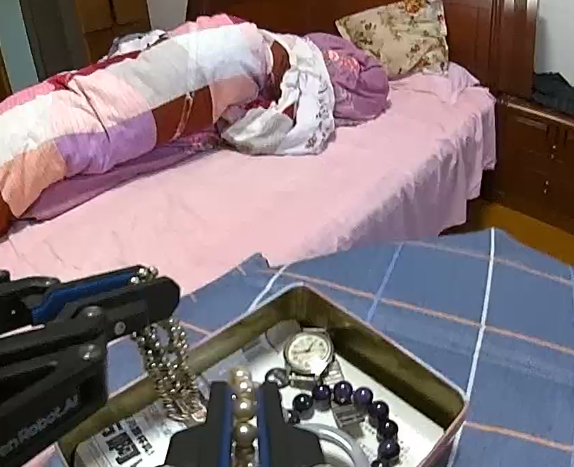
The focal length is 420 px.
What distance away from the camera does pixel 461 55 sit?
1.551m

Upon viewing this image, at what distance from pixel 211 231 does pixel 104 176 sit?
348 millimetres

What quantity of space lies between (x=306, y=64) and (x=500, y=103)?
0.838m

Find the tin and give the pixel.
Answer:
(450,413)

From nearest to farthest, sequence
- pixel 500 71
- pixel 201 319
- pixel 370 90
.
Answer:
pixel 201 319 < pixel 370 90 < pixel 500 71

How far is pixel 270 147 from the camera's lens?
0.989 m

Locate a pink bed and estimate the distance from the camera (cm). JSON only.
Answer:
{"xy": [251, 204], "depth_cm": 79.5}

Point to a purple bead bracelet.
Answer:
[371, 417]

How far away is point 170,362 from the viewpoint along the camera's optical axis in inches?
7.11

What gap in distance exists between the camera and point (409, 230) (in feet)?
3.147

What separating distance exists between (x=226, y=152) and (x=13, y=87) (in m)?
2.930

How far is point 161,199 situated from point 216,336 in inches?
24.71

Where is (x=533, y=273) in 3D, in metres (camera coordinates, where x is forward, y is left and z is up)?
(0.350, -0.235, -0.030)

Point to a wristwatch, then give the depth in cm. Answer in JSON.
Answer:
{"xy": [310, 351], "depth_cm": 28.0}

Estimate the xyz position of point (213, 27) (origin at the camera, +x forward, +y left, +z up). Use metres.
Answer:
(0.969, 0.169, 0.529)

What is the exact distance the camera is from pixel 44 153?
0.771m

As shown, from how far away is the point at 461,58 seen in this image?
1.556 metres

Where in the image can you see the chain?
(172, 369)

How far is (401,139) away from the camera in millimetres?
1082

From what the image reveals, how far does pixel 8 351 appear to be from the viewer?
96 mm

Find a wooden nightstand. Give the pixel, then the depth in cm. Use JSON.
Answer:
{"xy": [553, 163], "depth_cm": 138.5}

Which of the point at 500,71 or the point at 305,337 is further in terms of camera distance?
the point at 500,71

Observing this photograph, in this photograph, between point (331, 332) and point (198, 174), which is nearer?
point (331, 332)
